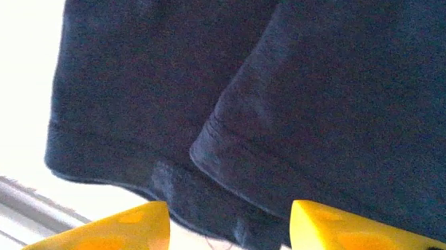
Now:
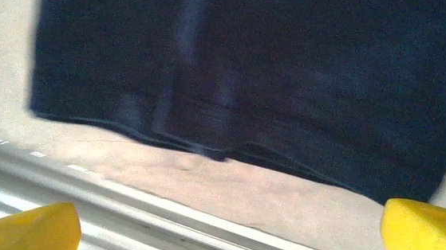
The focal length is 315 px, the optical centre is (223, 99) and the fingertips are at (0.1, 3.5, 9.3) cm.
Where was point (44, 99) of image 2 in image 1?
[63, 158]
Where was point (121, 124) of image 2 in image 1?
[154, 194]
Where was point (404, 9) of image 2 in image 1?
out of view
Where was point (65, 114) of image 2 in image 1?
[87, 175]
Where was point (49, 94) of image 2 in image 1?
[69, 153]
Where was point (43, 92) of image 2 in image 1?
[62, 151]
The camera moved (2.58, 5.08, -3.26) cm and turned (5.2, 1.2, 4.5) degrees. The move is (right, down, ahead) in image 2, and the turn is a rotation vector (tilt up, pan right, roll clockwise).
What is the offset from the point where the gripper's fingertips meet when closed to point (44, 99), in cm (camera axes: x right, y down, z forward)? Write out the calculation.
In image 1: (63, 158)
Lens distortion: small
Without the rotation = (63, 158) rotated by (-5.2, -1.2, -4.5) degrees = (57, 202)
Disparity in y = 202 - 99 = 103 px
Pixels from centre = 202 - 99 = 103 px
Depth = (focal length * move down - pixels from centre * move ahead) / disparity = (315 * 5.08 - 103 * (-3.26)) / 103 = (1600.2 - (-335.78)) / 103 = 1935.98 / 103 = 18.8 cm
Right of the camera = (x - centre x) * depth / focal length = (44 - 223) * 18.8 / 315 = -10.7 cm
Down from the camera = (y - centre y) * depth / focal length = (99 - 99) * 18.8 / 315 = 0.0 cm
From the fingertips = (right, down, depth) - fingertips = (-10.7, 0.0, 18.8) - (0.1, 3.5, 9.3) = (-10.8, -3.5, 9.5) cm
Between the fingers? no
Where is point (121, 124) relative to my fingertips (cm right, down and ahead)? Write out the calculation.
In image 1: (154, 194)
Lens distortion: small
Without the rotation = (154, 194) rotated by (-5.2, -1.2, -4.5) degrees = (154, 232)
Disparity in y = 232 - 124 = 108 px
Pixels from centre = 232 - 99 = 133 px
Depth = (focal length * move down - pixels from centre * move ahead) / disparity = (315 * 5.08 - 133 * (-3.26)) / 108 = (1600.2 - (-433.58)) / 108 = 2033.78 / 108 = 18.8 cm
Right of the camera = (x - centre x) * depth / focal length = (121 - 223) * 18.8 / 315 = -6.1 cm
Down from the camera = (y - centre y) * depth / focal length = (124 - 99) * 18.8 / 315 = 1.5 cm
From the fingertips = (right, down, depth) - fingertips = (-6.1, 1.5, 18.8) - (0.1, 3.5, 9.3) = (-6.2, -2.0, 9.5) cm
Between the fingers? no
